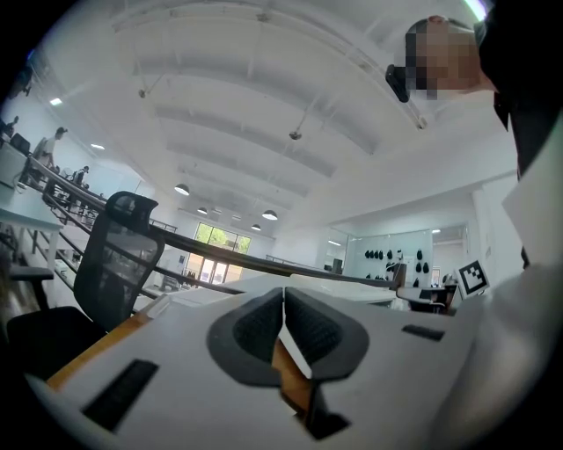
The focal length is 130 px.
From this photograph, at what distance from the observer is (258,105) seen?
2199mm

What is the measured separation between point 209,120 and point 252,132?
3.949ft

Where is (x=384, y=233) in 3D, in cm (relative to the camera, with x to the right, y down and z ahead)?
(310.9, 28.6, 345.1)

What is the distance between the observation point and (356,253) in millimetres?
4294

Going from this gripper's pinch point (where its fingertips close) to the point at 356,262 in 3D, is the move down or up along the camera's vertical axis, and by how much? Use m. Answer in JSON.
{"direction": "down", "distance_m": 1.276}

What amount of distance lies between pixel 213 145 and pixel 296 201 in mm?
3768

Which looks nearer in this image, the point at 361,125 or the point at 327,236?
the point at 361,125

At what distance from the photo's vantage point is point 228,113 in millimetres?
2469

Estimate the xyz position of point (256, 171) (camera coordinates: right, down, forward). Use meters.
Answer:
(-0.908, -1.830, 4.423)

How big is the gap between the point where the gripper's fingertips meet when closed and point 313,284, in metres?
0.312

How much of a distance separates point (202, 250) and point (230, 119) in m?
3.436

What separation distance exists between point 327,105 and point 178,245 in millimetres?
2924

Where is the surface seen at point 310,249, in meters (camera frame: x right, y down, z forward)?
(0.899, 0.822, 4.225)

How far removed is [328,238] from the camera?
4042 millimetres

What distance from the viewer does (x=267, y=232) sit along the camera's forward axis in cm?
689.3

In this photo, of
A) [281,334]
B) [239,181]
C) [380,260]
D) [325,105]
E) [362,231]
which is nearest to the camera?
[281,334]

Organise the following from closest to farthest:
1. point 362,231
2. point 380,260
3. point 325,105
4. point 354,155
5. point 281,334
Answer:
point 281,334 → point 325,105 → point 354,155 → point 380,260 → point 362,231

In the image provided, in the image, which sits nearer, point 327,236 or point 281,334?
point 281,334

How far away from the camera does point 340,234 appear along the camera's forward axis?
4400 mm

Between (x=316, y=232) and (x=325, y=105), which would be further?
(x=316, y=232)

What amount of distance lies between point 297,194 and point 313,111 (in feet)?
10.306

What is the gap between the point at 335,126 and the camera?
211.4cm

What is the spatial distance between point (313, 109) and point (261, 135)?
1.538 metres

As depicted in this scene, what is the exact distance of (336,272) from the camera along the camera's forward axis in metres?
2.657

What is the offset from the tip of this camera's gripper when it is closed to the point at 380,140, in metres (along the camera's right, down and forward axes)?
(2.050, -1.819, 2.029)

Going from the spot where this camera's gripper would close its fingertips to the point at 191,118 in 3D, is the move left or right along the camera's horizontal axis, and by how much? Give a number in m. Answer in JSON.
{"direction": "left", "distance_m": 2.383}

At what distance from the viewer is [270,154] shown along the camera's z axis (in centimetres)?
356.1
